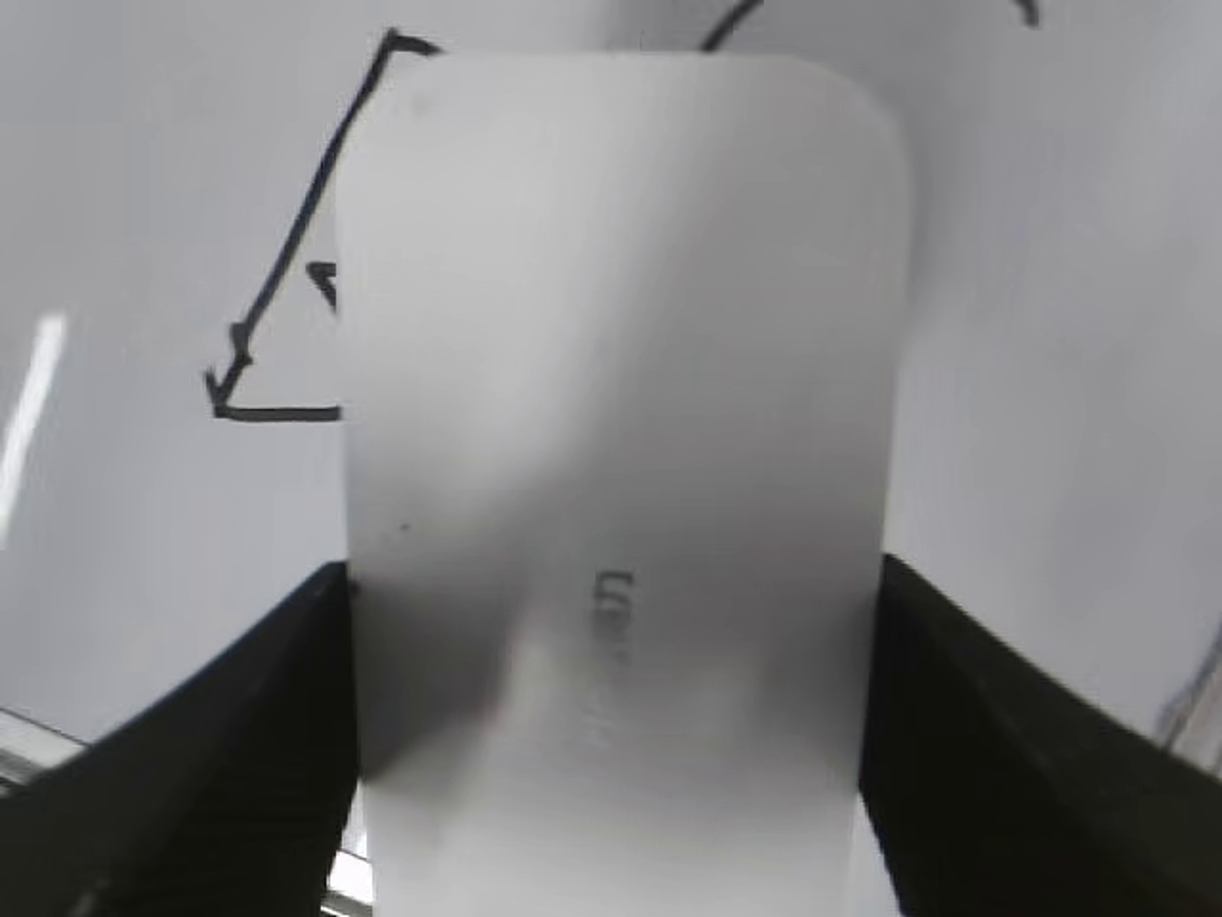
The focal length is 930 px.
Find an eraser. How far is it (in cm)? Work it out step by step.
Location: (623, 383)
Endpoints: (348, 485), (884, 485)
Span in pixels = 884 - 348 = 536 px
True span: about 5.7 cm
Depth = focal length * true span / span in pixels = 930 * 5.7 / 536 = 9.9 cm
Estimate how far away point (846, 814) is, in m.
0.11
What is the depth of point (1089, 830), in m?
0.07
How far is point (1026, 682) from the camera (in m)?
0.09
